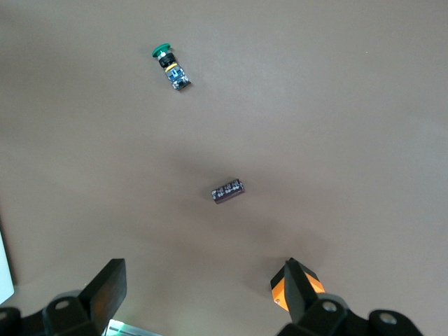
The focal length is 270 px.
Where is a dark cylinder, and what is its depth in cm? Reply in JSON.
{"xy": [228, 191], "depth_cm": 53.6}
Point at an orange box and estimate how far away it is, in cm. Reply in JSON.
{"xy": [278, 293], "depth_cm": 54.4}
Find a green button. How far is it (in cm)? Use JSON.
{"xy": [171, 68], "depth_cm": 48.2}
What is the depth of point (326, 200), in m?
0.554
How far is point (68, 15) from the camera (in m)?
0.503
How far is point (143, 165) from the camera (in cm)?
55.6
